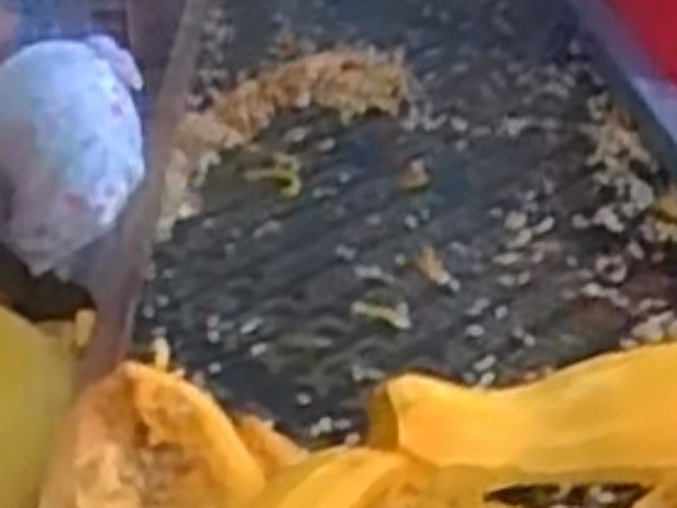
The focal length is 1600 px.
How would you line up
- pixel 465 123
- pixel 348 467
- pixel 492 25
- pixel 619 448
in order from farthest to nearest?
pixel 492 25 > pixel 465 123 > pixel 619 448 > pixel 348 467

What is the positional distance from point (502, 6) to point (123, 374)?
3.303 ft

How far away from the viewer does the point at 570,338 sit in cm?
117.6

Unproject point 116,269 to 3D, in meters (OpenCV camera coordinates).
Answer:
(-0.180, 0.012, 1.304)

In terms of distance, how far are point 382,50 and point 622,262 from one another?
532 mm

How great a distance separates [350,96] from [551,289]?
46.3cm

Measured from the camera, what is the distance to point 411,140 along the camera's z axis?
1.530 meters

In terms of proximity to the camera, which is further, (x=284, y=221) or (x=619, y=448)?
(x=284, y=221)

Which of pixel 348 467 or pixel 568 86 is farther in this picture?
pixel 568 86

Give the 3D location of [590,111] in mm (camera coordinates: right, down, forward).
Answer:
(251, -142, 1580)

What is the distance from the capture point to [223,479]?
96.2cm

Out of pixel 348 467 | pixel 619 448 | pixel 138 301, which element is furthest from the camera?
pixel 138 301

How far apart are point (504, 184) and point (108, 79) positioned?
363 millimetres

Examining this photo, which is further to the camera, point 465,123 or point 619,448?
point 465,123

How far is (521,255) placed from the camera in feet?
4.221

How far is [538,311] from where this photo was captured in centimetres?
120.6

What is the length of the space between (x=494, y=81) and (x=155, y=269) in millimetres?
514

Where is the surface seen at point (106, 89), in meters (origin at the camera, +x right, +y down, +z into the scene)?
(-0.188, -0.134, 1.295)

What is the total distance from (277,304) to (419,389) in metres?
0.249

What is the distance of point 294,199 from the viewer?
4.646ft

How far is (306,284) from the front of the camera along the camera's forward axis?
4.104 feet

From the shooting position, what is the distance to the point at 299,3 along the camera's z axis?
6.262ft

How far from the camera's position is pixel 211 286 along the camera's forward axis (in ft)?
4.104
